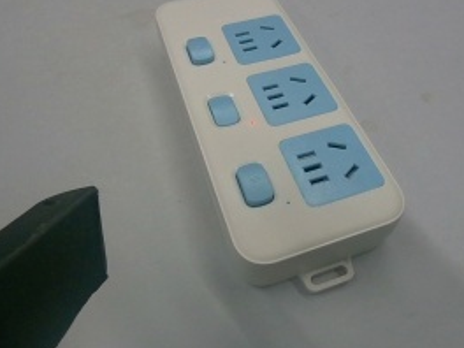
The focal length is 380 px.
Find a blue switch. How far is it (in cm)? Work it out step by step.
Location: (253, 180)
Edges: (242, 189), (268, 179)
Size in the image = sqrt((268 - 242)^2 + (189 - 179)^2) = 28 px
Real size ≈ 1.1 cm
Distance from the camera = focal length * real size / size in the image = 380 * 1.1 / 28 = 14.9 cm
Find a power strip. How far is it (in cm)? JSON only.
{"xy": [308, 194], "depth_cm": 14.7}
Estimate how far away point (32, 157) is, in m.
0.190
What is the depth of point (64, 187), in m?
0.181
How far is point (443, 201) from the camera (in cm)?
18.0
